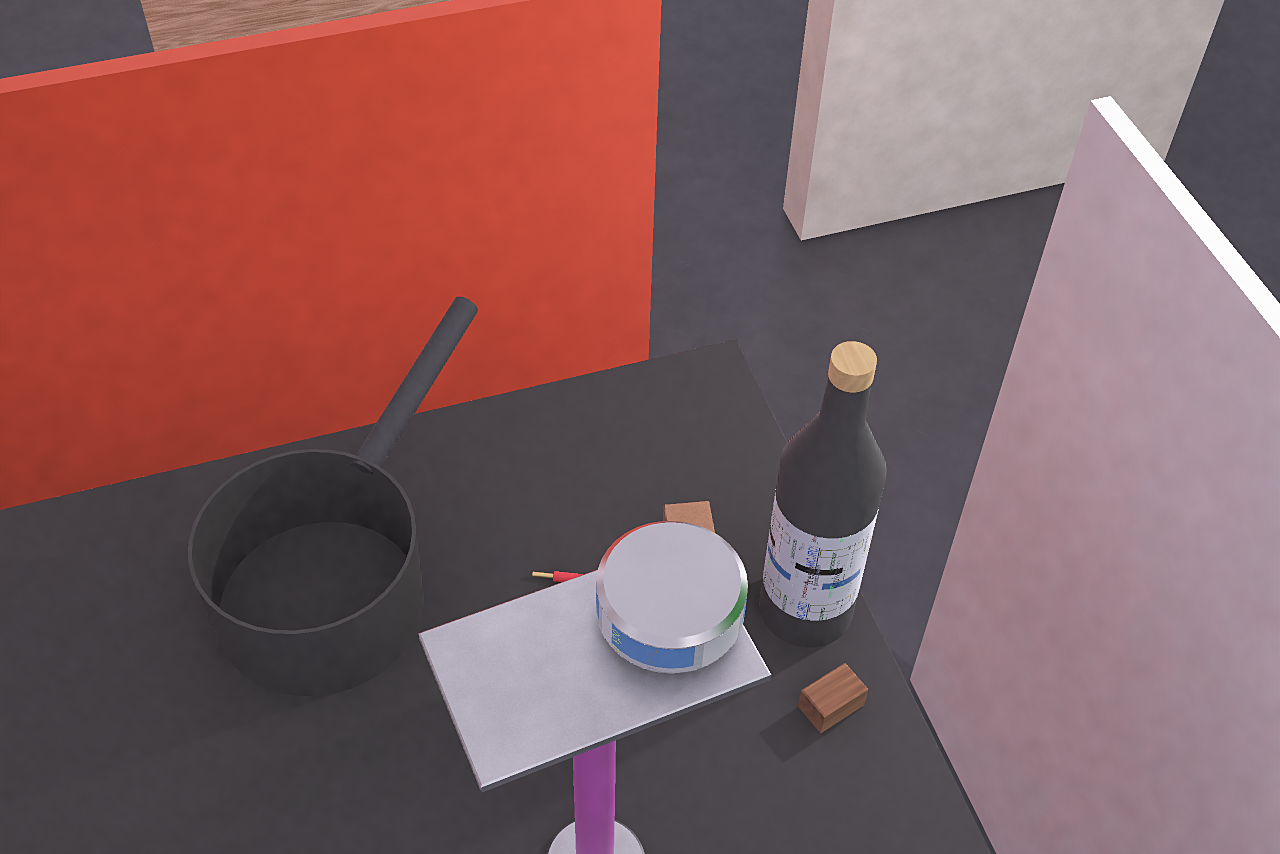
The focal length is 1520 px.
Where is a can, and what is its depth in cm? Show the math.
Pixel: (671, 596)
Edges: (672, 521), (672, 672)
Size in pixels = 672 - 521 = 151 px
True size ≈ 8.7 cm
Depth = focal length × true size / size in pixels = 1520 × 8.7 / 151 = 87.6 cm
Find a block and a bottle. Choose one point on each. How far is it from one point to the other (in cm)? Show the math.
Block: pixel (832, 697), depth ≈ 114.6 cm
Bottle: pixel (824, 510), depth ≈ 106.3 cm
Offset across the image ≈ 14.6 cm
Depth offset = 114.6 - 106.3 = 8.3 cm
Total distance = √(offset across the image² + depth offset²) = √(14.6² + 8.3²) = 16.8 cm
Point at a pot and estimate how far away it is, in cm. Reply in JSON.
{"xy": [320, 551], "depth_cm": 124.8}
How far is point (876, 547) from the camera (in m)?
2.262
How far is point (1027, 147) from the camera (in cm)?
267.4
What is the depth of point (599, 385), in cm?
137.3
